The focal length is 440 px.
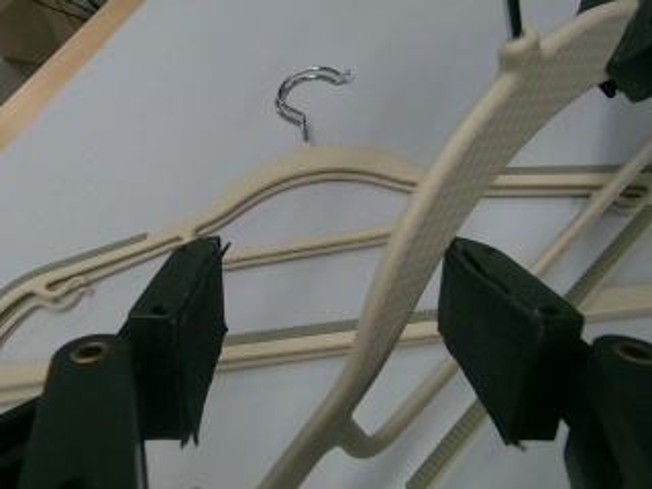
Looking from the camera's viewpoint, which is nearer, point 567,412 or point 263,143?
point 567,412

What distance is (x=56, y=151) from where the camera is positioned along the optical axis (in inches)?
13.00

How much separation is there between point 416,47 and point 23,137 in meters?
0.322

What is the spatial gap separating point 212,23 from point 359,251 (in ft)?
0.904

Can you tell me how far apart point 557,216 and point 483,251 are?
0.158m

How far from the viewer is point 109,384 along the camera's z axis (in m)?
0.060

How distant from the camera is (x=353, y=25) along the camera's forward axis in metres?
0.347

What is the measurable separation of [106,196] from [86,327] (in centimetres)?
9.8

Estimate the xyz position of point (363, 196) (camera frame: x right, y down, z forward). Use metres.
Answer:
(0.021, -0.028, 0.257)

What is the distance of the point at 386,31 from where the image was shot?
33.5 centimetres

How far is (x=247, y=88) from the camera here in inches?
12.92

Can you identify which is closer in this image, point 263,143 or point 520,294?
point 520,294

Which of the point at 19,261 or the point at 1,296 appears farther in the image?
the point at 19,261

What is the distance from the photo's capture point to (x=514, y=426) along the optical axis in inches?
3.10

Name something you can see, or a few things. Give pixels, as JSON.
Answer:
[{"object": "flat hanger", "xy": [190, 229]}, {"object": "lifted hanger", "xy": [467, 184]}]

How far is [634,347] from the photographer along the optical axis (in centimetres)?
7.2

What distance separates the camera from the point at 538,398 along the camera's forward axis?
7.6 centimetres

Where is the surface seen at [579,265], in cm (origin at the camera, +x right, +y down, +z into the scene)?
(11.7, 1.0, 21.6)
